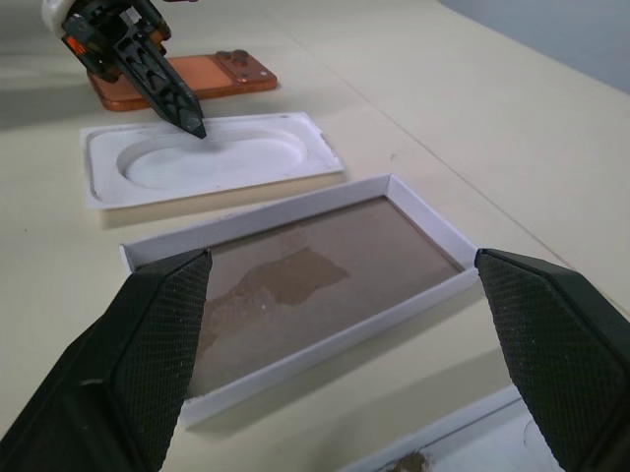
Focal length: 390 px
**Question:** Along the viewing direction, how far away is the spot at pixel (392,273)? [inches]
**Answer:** Roughly 9.4 inches.

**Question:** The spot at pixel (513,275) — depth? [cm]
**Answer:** The depth is 8.5 centimeters.

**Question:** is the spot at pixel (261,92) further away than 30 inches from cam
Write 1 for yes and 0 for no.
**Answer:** 0

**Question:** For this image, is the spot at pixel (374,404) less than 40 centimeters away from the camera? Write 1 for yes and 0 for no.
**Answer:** 1

